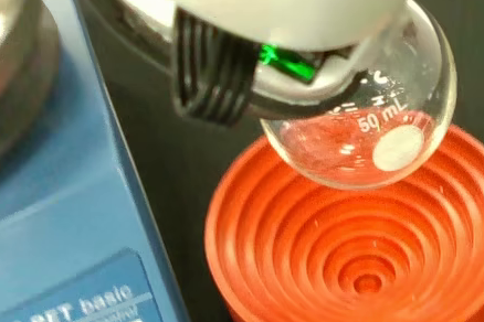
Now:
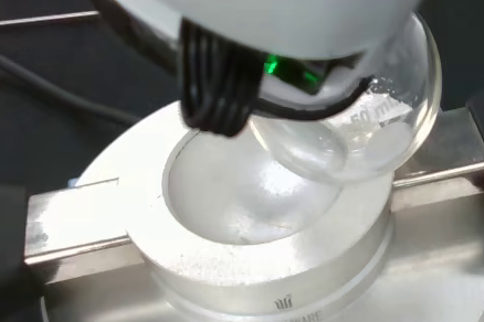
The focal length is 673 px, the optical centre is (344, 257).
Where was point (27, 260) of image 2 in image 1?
out of view
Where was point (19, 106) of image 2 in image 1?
out of view
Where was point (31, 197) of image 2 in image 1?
out of view
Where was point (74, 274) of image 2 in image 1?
out of view
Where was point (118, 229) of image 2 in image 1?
out of view
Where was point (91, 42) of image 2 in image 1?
out of view
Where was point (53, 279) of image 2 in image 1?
out of view
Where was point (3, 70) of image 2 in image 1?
out of view
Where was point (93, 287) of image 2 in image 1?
out of view
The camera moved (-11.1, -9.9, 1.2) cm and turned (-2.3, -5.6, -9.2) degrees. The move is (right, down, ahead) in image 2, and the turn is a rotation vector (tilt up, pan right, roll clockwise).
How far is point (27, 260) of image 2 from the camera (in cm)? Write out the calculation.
Same point in image 1: out of view, so can't triangulate
Depth ~ 18.4 cm
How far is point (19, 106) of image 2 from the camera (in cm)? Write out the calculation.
Same point in image 1: out of view, so can't triangulate
Depth ~ 39.3 cm
